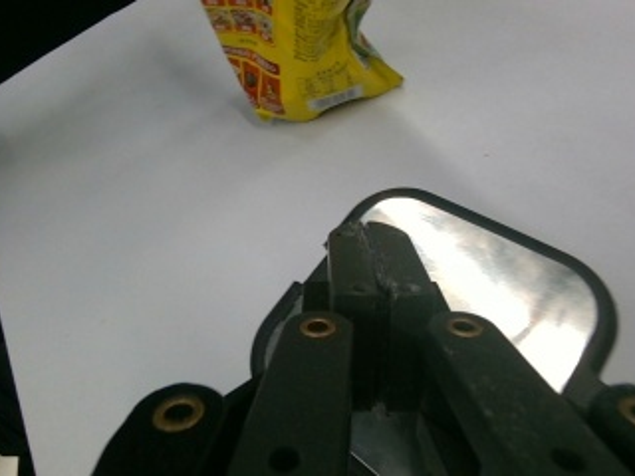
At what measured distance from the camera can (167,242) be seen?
264mm

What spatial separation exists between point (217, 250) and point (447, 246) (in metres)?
0.13

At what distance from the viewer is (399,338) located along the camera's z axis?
0.08 m

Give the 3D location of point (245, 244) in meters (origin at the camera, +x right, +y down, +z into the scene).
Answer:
(-0.041, 0.004, 0.245)

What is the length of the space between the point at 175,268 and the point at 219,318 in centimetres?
4.8

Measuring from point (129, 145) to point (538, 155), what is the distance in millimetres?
277

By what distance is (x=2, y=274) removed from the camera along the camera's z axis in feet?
0.96

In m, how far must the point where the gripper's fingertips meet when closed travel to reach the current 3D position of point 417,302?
0.03

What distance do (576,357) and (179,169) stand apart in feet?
0.83

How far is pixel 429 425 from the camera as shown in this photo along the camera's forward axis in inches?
2.95

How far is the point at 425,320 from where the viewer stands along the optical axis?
8.1 cm

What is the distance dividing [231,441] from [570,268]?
173 millimetres

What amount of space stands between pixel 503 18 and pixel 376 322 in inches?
10.84

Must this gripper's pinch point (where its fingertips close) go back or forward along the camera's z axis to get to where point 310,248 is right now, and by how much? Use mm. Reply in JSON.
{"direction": "forward", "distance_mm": 117}

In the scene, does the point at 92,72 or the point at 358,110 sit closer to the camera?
the point at 358,110

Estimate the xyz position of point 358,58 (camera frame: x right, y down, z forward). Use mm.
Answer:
(23, -102, 243)

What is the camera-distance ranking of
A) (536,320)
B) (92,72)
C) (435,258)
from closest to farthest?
(536,320), (435,258), (92,72)

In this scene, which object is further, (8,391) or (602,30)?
(8,391)

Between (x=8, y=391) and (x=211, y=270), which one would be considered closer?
(x=211, y=270)

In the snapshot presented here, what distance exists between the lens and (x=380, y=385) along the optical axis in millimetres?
85

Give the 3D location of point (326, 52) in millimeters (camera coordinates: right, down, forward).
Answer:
(5, -98, 227)

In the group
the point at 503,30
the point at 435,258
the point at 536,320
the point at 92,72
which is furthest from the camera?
the point at 92,72

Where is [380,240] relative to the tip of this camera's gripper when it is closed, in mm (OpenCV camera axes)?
(4, -8, 0)

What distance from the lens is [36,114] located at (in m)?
0.39

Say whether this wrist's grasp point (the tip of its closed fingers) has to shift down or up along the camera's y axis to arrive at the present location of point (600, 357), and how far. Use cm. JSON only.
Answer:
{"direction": "down", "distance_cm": 3.7}

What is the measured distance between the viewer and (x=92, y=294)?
0.854 ft

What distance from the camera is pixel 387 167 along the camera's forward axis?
242mm
